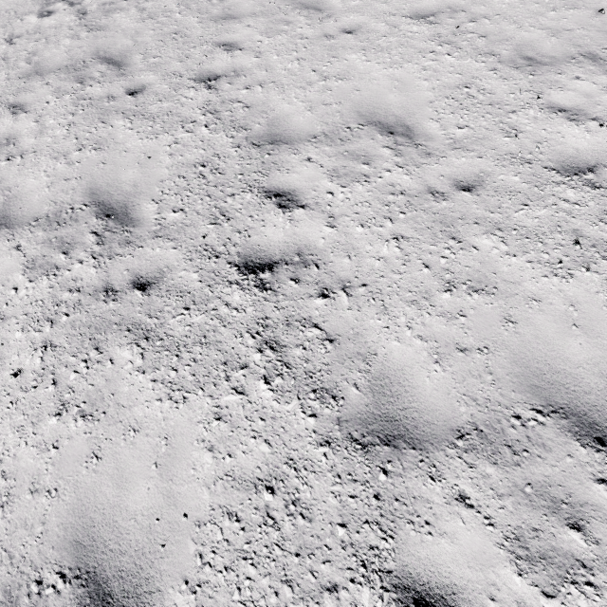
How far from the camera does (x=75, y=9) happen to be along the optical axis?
7445mm

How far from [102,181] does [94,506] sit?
164 inches

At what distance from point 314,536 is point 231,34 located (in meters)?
8.17

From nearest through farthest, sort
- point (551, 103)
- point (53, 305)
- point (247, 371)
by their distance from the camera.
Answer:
1. point (247, 371)
2. point (53, 305)
3. point (551, 103)

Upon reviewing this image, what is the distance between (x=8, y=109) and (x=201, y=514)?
7877 millimetres

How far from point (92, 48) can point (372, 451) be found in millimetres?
9077

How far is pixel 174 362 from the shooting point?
10.2 ft

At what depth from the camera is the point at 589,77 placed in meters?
4.41

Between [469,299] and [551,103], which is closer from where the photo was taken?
[469,299]

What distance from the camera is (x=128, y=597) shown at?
7.56 feet

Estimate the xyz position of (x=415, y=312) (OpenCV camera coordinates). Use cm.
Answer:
(116, 9, 313)

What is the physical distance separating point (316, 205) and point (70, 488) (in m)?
3.83

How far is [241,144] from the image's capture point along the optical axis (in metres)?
4.54

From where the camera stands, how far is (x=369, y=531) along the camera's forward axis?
236 cm

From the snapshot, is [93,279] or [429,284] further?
[93,279]

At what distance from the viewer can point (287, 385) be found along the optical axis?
2910 mm

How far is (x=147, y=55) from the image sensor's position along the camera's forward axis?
5.99m

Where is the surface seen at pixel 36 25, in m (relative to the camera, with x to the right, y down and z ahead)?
(-6.43, -6.70, 7.31)

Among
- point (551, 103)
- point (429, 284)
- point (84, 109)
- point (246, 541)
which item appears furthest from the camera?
point (84, 109)

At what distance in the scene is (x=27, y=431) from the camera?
9.68ft

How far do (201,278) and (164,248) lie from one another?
2.34ft

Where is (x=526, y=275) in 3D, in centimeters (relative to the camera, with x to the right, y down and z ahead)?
(235, -29, 320)
